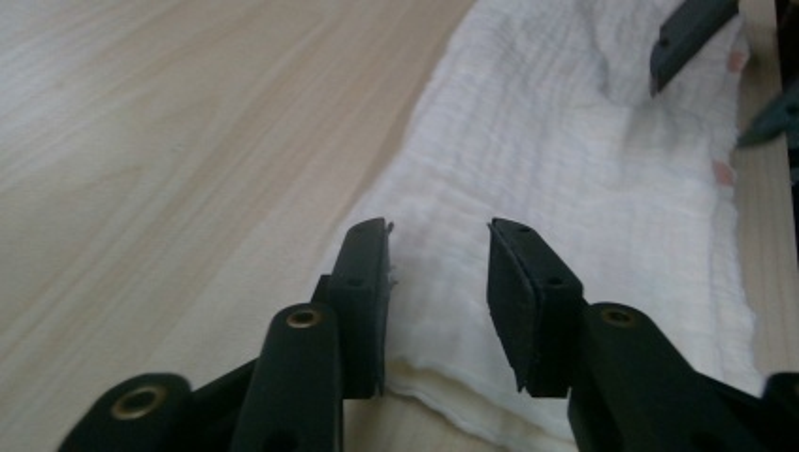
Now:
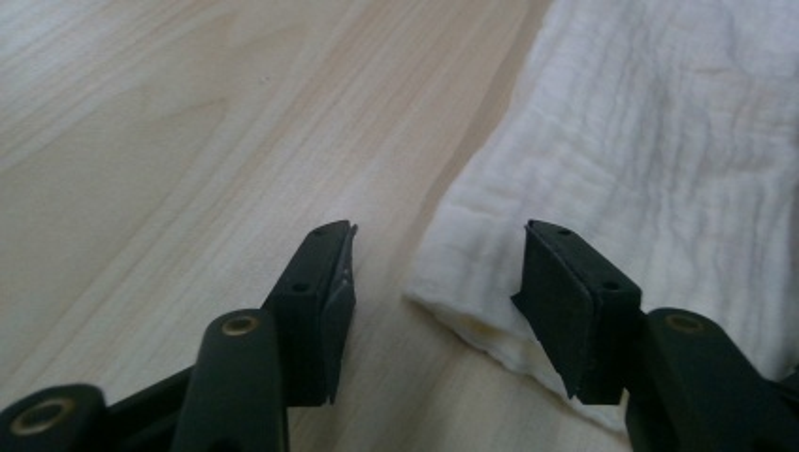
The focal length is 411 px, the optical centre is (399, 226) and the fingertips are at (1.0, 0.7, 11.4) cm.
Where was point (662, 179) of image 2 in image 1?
[541, 204]
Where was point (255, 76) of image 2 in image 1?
[168, 145]
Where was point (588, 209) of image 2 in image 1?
[467, 238]
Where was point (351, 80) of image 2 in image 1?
[257, 141]
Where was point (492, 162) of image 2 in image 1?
[373, 204]
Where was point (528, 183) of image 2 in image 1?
[407, 219]
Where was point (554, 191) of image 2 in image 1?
[432, 223]
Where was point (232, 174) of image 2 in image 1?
[141, 232]
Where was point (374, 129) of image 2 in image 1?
[275, 183]
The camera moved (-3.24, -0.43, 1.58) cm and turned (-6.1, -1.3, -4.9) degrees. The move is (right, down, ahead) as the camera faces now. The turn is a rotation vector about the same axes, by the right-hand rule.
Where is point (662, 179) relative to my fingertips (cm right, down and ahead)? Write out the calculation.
Match in image 1: (541, 204)
Lens distortion: small
Corrected for the turn = (541, 204) rotated by (6.1, 1.3, 4.9) degrees = (556, 172)
Parallax in x = 556 − 662 = -106 px
Pixels from centre = 556 − 399 = 157 px
Depth = (focal length × move right − pixels from centre × move ahead) ÷ parallax = (411 × (-3.24) − 157 × 1.58) ÷ (-106) = (-1331.64 − 248.06) ÷ (-106) = -1579.7 ÷ (-106) = 14.9 cm
Right of the camera = (x − centre x) × depth ÷ focal length = (662 − 399) × 14.9 ÷ 411 = 9.5 cm
Down from the camera = (y − centre y) × depth ÷ focal length = (179 − 226) × 14.9 ÷ 411 = -1.7 cm
From the fingertips = (right, down, depth) − fingertips = (9.5, -1.7, 14.9) − (1.0, 0.7, 11.4) = (8.5, -2.4, 3.5) cm
Is that point where the fingertips would close? no
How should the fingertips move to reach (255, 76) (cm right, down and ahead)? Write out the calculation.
Match in image 1: (168, 145)
Lens distortion: small
Corrected for the turn = (168, 145) rotated by (6.1, 1.3, 4.9) degrees = (183, 80)
Parallax in x = 183 − 255 = -72 px
Pixels from centre = 183 − 399 = -216 px
Depth = (focal length × move right − pixels from centre × move ahead) ÷ parallax = (411 × (-3.24) − (-216) × 1.58) ÷ (-72) = (-1331.64 − (-341.28)) ÷ (-72) = -990.36 ÷ (-72) = 13.8 cm
Right of the camera = (x − centre x) × depth ÷ focal length = (255 − 399) × 13.8 ÷ 411 = -4.8 cm
Down from the camera = (y − centre y) × depth ÷ focal length = (76 − 226) × 13.8 ÷ 411 = -5.0 cm
From the fingertips = (right, down, depth) − fingertips = (-4.8, -5.0, 13.8) − (1.0, 0.7, 11.4) = (-5.8, -5.7, 2.4) cm
Is that point where the fingertips would close? no
